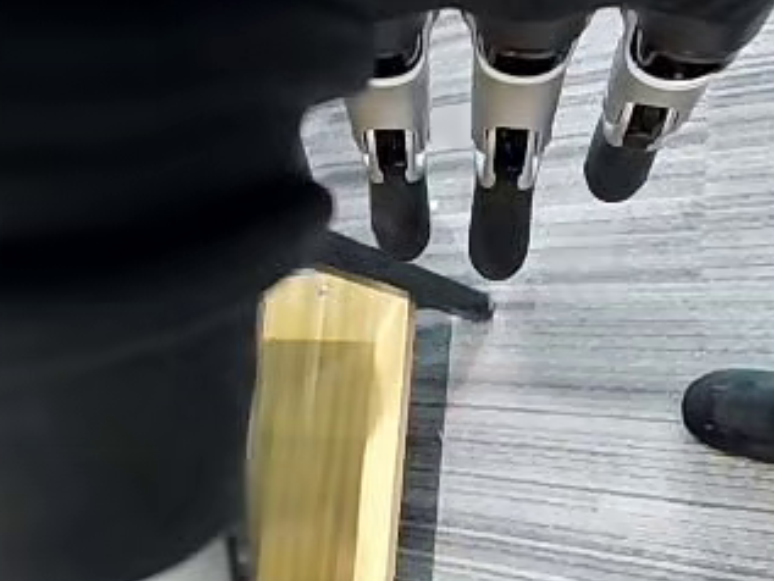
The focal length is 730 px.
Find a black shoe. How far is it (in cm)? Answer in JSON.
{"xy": [767, 416], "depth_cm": 51.0}
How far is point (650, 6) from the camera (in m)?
0.085
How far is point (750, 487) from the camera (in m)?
0.537
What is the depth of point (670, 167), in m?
0.600
